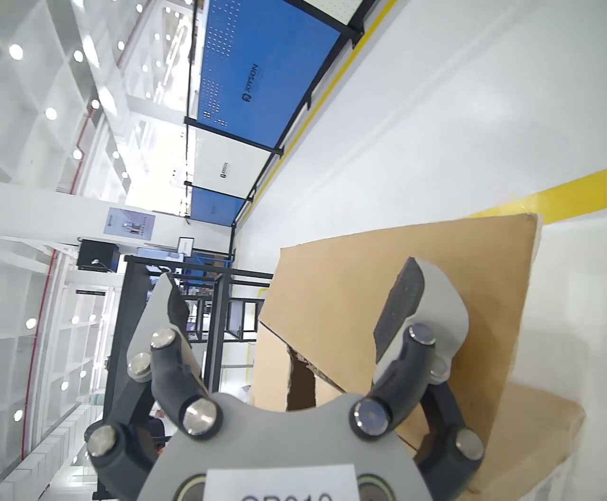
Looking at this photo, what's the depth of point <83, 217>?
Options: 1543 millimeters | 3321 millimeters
3321 millimeters
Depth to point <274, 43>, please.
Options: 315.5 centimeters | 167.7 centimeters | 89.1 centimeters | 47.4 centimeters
167.7 centimeters
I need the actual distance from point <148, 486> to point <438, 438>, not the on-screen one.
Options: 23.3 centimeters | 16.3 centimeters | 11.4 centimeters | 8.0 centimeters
8.0 centimeters
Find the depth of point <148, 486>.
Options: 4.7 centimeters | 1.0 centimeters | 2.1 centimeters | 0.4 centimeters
4.7 centimeters
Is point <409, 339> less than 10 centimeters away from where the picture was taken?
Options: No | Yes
Yes
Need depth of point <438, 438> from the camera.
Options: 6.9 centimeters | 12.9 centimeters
6.9 centimeters
